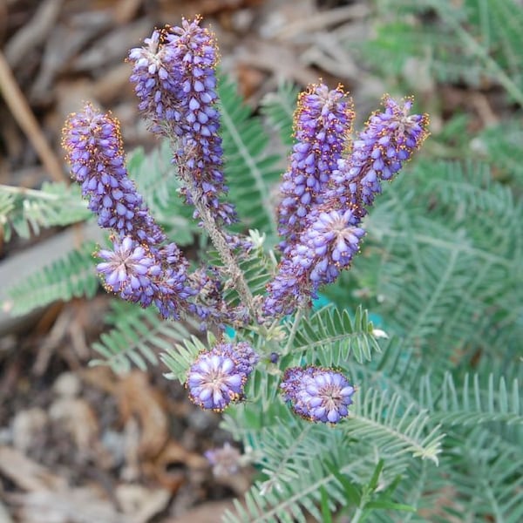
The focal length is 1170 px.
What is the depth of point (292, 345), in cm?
35.3
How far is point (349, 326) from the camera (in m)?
0.338
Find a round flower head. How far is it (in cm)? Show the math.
Position in the image: (317, 393)
Endpoints: (282, 381), (349, 404)
Apparent span = sqrt((349 - 282)^2 + (404 - 381)^2) = 71 px
True span: about 1.9 cm
Depth = focal length * true span / apparent span = 1170 * 1.9 / 71 = 31.3 cm
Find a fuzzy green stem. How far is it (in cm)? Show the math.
Position in the image: (220, 246)
Endpoints: (180, 166), (257, 319)
Apparent span = sqrt((257 - 180)^2 + (319 - 166)^2) = 171 px
True span: about 4.9 cm
Depth = focal length * true span / apparent span = 1170 * 4.9 / 171 = 33.5 cm
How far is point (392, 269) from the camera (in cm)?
46.6
